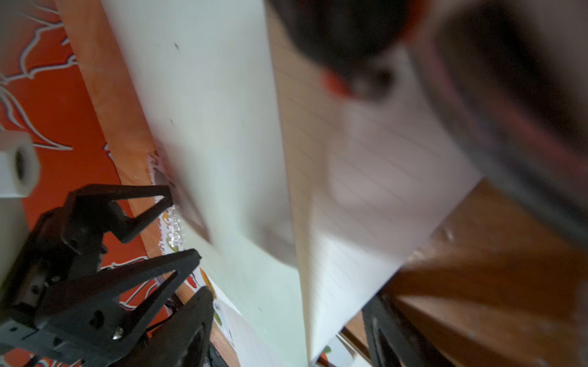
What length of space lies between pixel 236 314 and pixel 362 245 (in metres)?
0.190

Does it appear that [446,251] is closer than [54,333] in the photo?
Yes

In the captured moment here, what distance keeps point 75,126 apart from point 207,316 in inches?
26.87

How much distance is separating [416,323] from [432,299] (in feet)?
0.050

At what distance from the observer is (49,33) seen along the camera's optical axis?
0.469 m

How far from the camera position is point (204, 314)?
0.286ft

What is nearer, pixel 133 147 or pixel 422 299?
pixel 422 299

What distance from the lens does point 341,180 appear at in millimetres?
88

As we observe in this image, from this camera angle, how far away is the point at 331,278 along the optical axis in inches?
4.30

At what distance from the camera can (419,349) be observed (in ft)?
0.199

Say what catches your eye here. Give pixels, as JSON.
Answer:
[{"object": "lined page", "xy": [366, 191]}]

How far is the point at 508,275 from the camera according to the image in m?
0.060

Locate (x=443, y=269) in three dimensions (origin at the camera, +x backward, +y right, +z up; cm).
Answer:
(-7.2, 5.4, -2.9)

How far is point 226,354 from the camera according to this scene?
30.6 cm

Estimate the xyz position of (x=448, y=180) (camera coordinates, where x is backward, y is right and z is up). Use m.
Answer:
(-0.063, 0.049, 0.000)

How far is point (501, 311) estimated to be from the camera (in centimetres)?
6.4

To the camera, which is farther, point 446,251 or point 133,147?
point 133,147

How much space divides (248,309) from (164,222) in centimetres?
17.1
